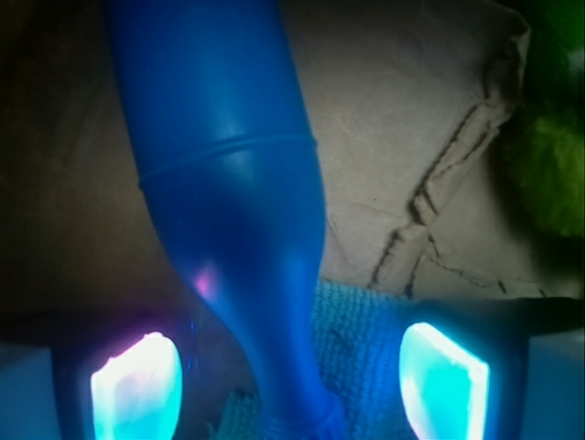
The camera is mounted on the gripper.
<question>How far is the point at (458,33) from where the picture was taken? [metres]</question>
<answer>0.071</answer>
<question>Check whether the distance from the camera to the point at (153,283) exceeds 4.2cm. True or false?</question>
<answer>true</answer>
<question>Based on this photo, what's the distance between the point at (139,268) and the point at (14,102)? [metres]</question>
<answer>0.051</answer>
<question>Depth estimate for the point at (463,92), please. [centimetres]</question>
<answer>7.2</answer>
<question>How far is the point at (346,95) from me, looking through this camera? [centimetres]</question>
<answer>7.4</answer>
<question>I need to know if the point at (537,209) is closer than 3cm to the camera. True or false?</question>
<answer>false</answer>
